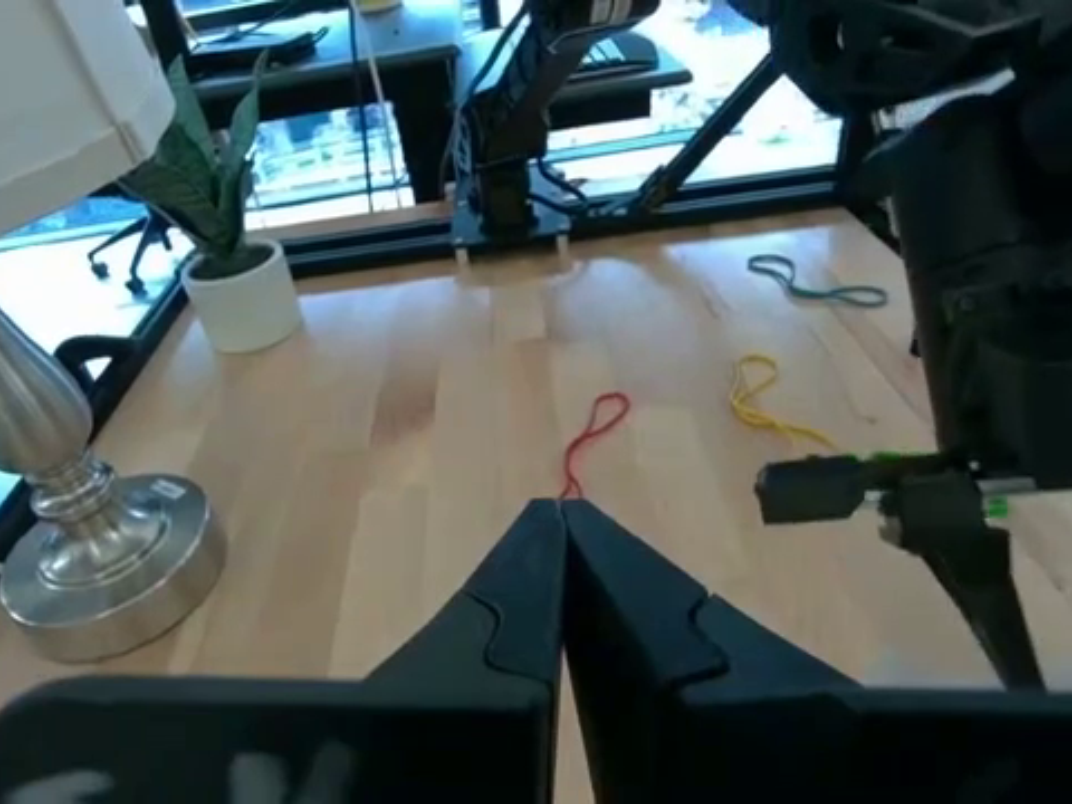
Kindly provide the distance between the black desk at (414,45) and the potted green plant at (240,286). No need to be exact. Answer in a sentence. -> The direct distance between the black desk at (414,45) and the potted green plant at (240,286) works out to 560 millimeters.
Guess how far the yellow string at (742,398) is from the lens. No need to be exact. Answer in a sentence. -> The camera is separated from the yellow string at (742,398) by 519 millimeters.
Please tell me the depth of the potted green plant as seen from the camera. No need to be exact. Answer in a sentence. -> In camera coordinates, the potted green plant has a depth of 646 millimeters.
